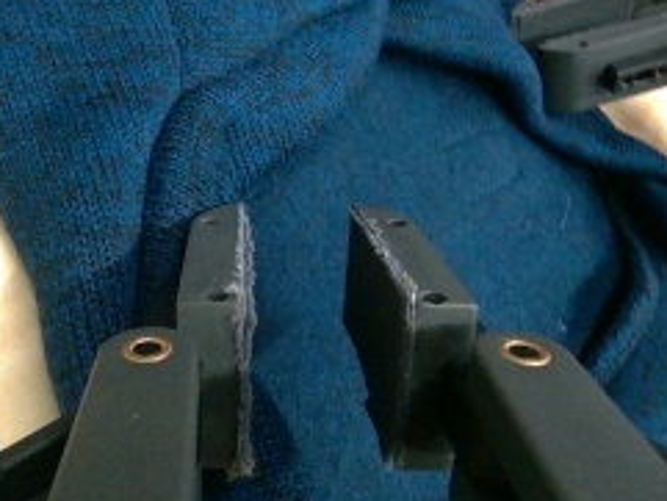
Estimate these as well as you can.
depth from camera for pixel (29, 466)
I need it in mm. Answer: 60 mm, roughly.
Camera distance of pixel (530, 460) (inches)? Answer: I'd say 2.3 in.
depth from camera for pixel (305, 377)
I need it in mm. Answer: It's about 107 mm away.
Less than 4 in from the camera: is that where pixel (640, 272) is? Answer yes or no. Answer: no
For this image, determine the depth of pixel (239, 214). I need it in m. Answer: I'd estimate 0.098 m.
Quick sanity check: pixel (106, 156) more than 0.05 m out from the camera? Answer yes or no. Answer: yes
